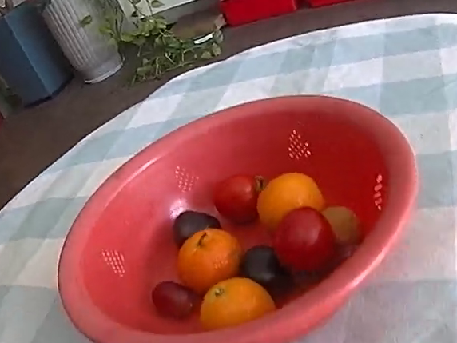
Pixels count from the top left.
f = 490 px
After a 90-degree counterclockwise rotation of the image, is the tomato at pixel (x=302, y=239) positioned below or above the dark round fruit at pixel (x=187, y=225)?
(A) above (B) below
A
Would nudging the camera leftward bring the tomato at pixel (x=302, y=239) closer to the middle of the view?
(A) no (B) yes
A
